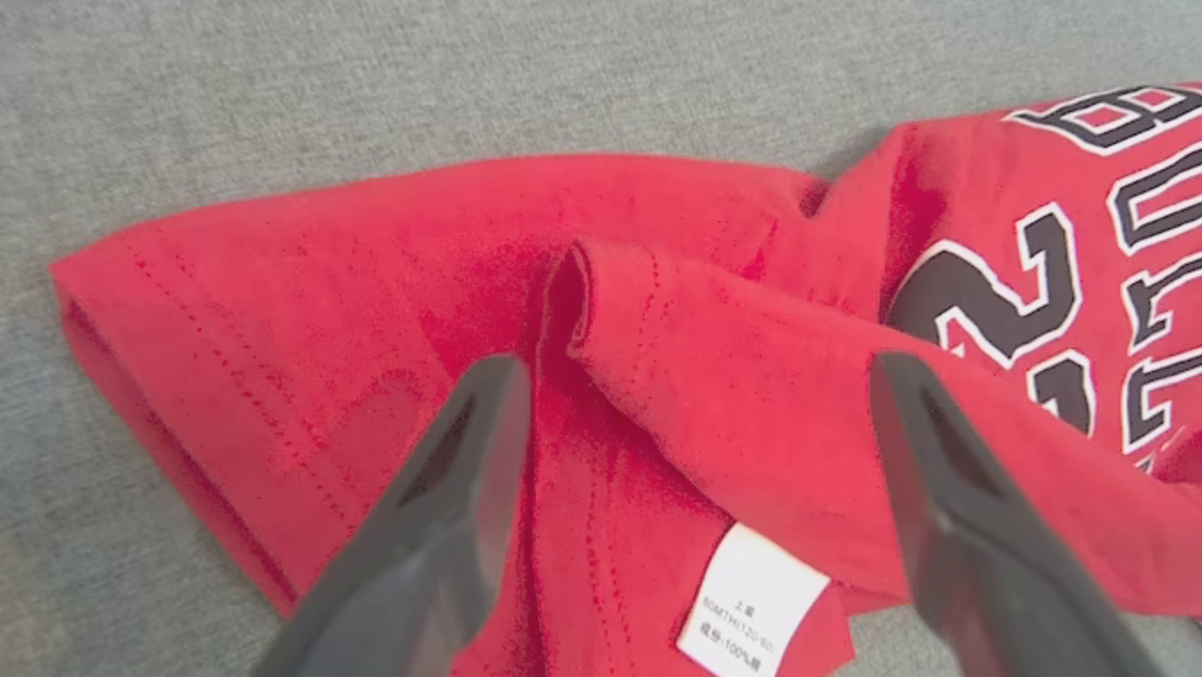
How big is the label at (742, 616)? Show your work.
Actual size ≈ 3.1 cm
Edges: (712, 673), (781, 548)
Size in the image = √((781 − 712)² + (673 − 548)²) = 143 px
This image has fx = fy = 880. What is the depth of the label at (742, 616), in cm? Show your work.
Depth = focal length × actual size / size in the image = 880 × 3.1 / 143 = 19.1 cm
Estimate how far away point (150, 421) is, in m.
0.141
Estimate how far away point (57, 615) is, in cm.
13.5
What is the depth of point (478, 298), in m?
0.171
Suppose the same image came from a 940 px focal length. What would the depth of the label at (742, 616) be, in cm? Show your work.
Depth = focal length × actual size / size in the image = 940 × 3.1 / 143 = 20.4 cm
